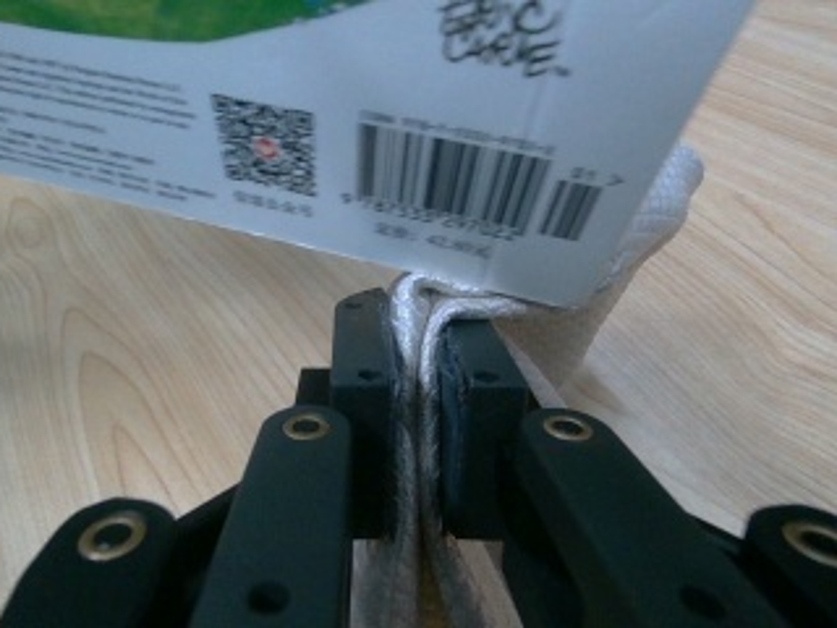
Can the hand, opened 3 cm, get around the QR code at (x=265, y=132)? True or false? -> True
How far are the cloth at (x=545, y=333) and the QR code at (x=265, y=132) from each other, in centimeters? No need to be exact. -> My estimate is 7 cm.
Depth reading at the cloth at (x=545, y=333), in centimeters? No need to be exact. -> I'd say 11 cm.
